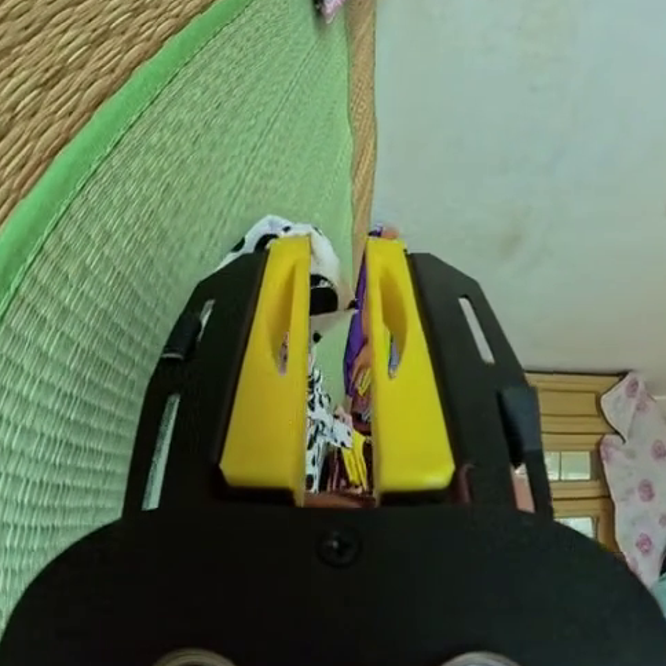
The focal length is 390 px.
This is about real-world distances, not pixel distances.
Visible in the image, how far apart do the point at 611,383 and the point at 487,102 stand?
2788mm

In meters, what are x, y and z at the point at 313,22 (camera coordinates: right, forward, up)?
(-0.028, 0.401, 0.405)

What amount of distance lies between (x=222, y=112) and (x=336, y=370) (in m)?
1.122

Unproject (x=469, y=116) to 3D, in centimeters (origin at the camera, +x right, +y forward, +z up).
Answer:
(46.0, 108.9, 69.8)

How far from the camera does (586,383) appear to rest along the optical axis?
9.213 feet

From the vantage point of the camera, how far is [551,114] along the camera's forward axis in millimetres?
998

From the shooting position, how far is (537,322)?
227.5cm

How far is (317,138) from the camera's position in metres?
0.553

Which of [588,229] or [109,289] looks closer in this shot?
[109,289]

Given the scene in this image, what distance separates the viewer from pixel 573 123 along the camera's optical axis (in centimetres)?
100.0

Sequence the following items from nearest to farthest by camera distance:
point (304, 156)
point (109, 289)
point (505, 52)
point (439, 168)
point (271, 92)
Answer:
1. point (109, 289)
2. point (271, 92)
3. point (304, 156)
4. point (505, 52)
5. point (439, 168)

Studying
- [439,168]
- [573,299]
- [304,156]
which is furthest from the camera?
[573,299]

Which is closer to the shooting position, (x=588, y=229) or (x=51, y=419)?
(x=51, y=419)

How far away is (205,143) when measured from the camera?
9.35 inches

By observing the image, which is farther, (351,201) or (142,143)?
(351,201)

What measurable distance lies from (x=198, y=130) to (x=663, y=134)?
151.7 cm

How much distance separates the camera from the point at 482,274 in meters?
1.898

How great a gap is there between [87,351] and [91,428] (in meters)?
0.041

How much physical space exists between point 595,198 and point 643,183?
0.213 metres

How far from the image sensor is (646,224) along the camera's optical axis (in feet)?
4.319

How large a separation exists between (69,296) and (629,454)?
3530 millimetres

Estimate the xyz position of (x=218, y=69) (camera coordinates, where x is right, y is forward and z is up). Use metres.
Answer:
(-0.083, 0.222, 0.182)

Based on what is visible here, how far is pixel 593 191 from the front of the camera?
48.91 inches
